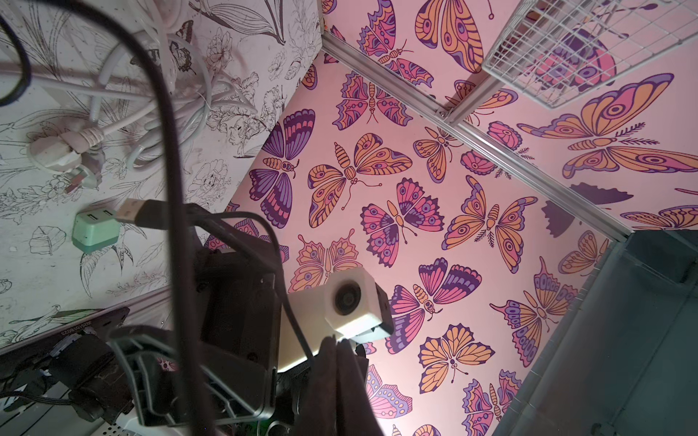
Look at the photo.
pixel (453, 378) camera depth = 67cm.
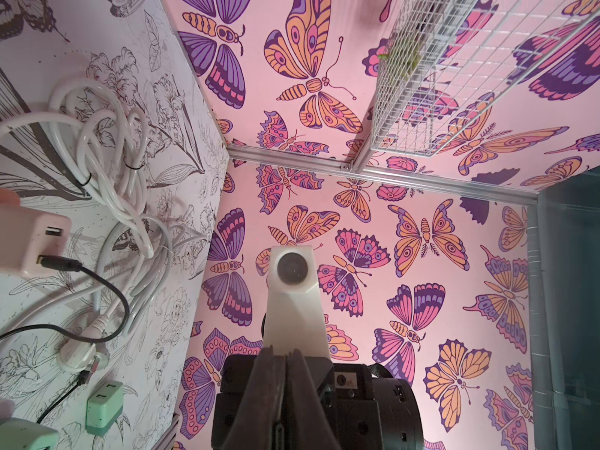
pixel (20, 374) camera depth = 22cm.
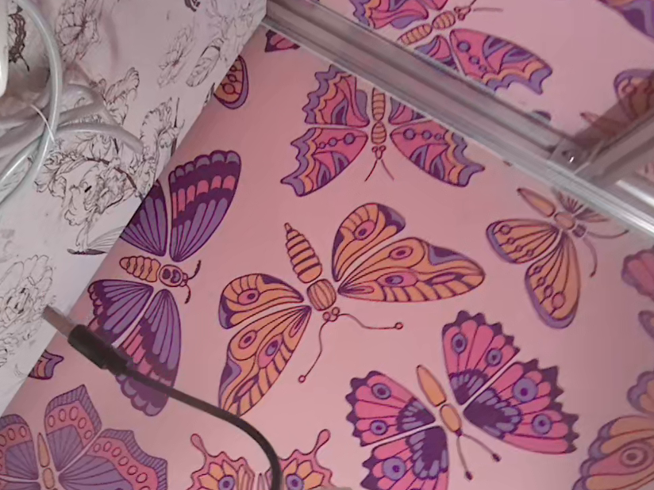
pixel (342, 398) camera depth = 64cm.
